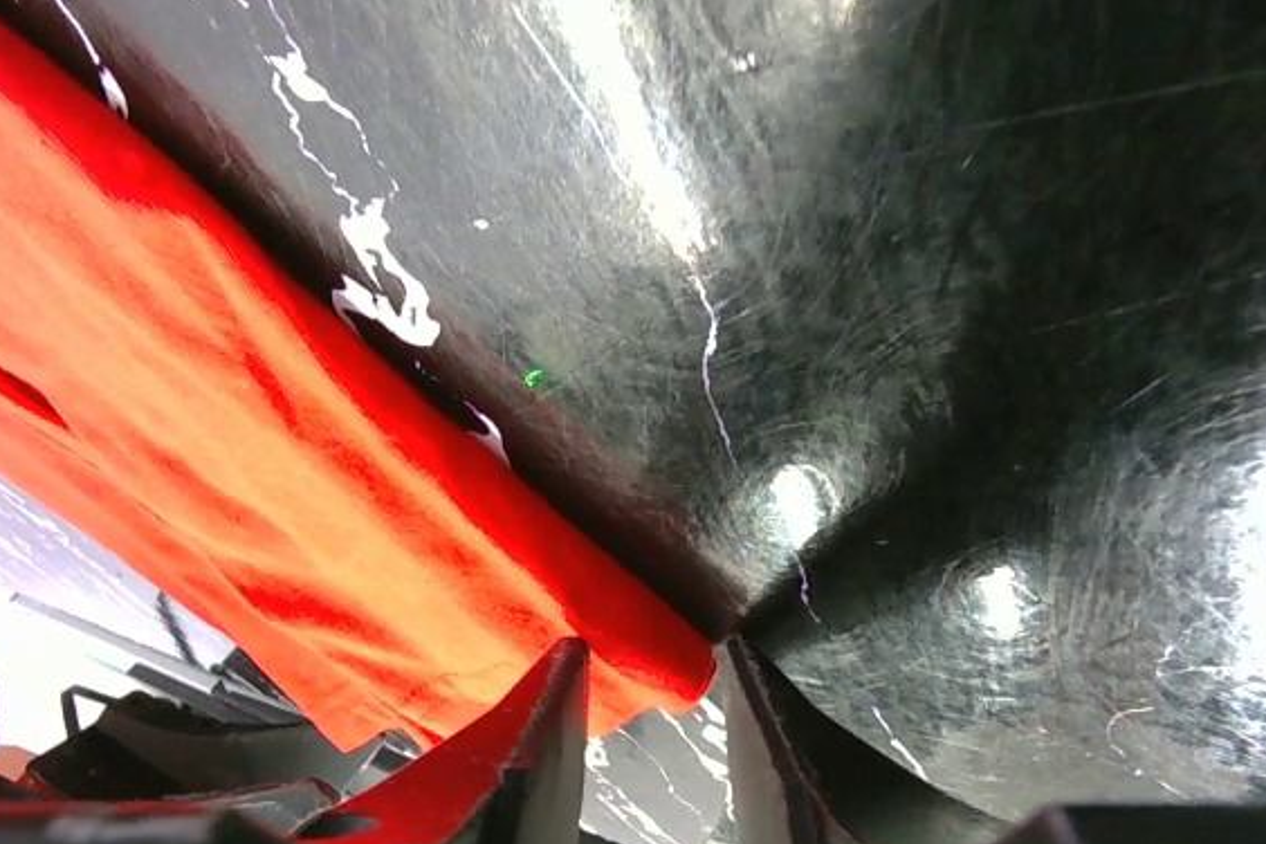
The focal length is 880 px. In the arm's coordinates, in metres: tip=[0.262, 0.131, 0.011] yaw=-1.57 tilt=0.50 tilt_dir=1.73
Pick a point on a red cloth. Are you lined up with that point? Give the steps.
Red cloth: at (133, 364)
Where the gripper would land: (654, 656)
Gap right in the image ≈ -0.099 m
Gap up in the image ≈ 0.029 m
Image right, in the arm's axes = (cos(yaw), sin(yaw)) = (cos(-1.57), sin(-1.57)) = (0.001, -1.000)
Image up, in the arm's axes = (-sin(yaw), cos(yaw)) = (1.000, 0.001)
Move = gap right · image right + gap up · image up = -0.099 · (0.001, -1.000) + 0.029 · (1.000, 0.001) = (0.029, 0.099) m
Target = tip + move = (0.262, 0.131) + (0.029, 0.099) = (0.291, 0.230) m
Length of the move = √(0.029² + 0.099²) = 0.103 m
Lined up (within 0.02 m)? 0.103 ≥ 0.02, so no
